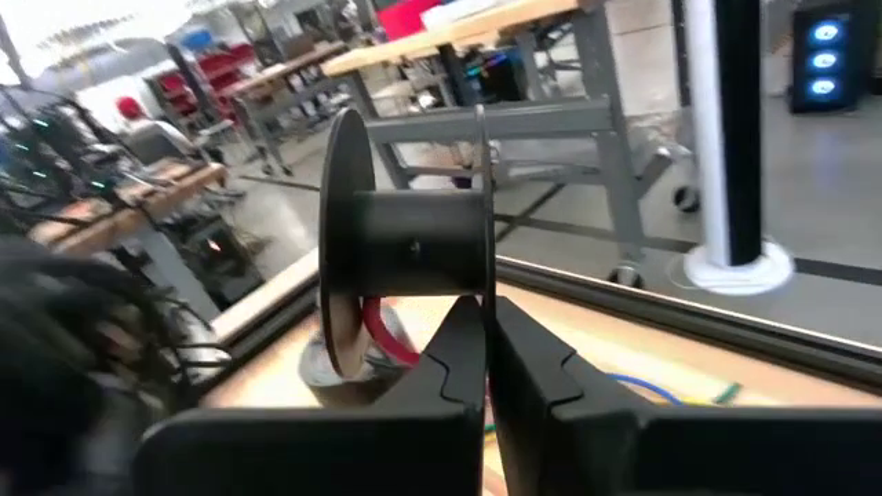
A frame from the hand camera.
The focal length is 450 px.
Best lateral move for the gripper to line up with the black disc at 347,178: left.
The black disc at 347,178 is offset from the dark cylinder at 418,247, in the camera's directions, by 0.8 in to the left, 0.7 in up and 0.1 in forward.
